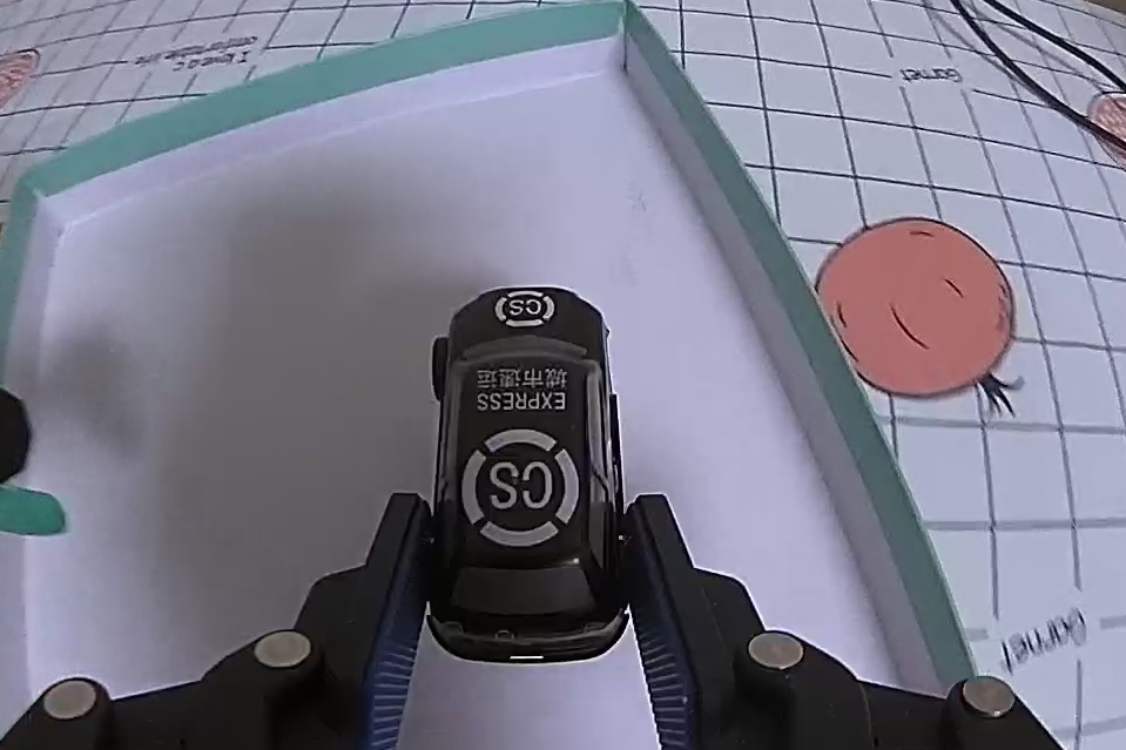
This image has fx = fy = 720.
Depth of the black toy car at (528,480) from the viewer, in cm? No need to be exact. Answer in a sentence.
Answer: The distance from the camera to the black toy car at (528,480) is 11 cm.
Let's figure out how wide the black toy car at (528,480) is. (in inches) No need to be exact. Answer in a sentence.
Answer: The black toy car at (528,480) is approximately 1 in in width.
